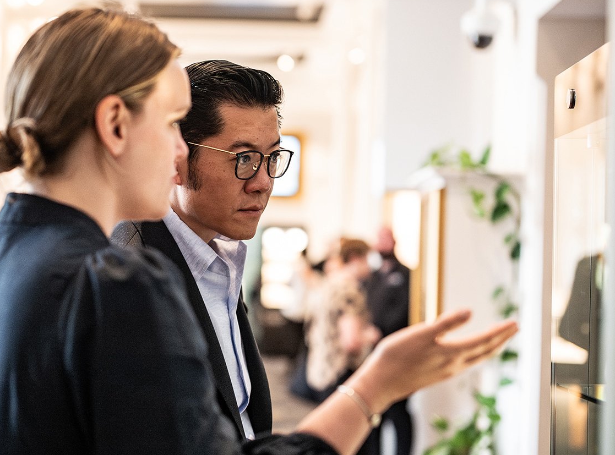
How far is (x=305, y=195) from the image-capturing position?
16.5 metres

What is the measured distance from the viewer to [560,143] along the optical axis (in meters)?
1.29

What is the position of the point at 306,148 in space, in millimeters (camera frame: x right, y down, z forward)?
(-14, -1412, 16189)

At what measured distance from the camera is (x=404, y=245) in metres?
9.07

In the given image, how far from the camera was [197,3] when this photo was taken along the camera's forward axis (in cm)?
920

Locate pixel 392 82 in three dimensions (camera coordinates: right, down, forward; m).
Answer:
(0.55, -0.95, 5.94)

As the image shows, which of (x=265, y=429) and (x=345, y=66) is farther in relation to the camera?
(x=345, y=66)

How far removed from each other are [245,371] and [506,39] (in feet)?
8.90

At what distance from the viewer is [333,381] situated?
5755mm

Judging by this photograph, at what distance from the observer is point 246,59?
11.7 metres

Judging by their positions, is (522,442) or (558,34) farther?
(522,442)

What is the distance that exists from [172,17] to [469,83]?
15.6 feet

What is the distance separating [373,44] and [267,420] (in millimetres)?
6795

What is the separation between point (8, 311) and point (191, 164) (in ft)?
2.24

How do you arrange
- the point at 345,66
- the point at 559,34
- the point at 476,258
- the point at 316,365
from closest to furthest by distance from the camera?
the point at 559,34 < the point at 476,258 < the point at 316,365 < the point at 345,66

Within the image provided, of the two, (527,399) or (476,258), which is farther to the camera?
(476,258)

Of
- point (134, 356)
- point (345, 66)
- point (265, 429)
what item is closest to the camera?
point (134, 356)

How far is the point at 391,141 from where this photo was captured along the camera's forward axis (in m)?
5.91

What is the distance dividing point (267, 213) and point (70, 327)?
52.2 ft

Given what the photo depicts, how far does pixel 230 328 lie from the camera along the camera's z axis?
1.46 m

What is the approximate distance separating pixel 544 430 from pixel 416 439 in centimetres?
515

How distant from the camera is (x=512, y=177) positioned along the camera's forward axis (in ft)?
11.6

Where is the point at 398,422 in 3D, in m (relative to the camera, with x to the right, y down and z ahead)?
(0.62, 1.32, 6.04)
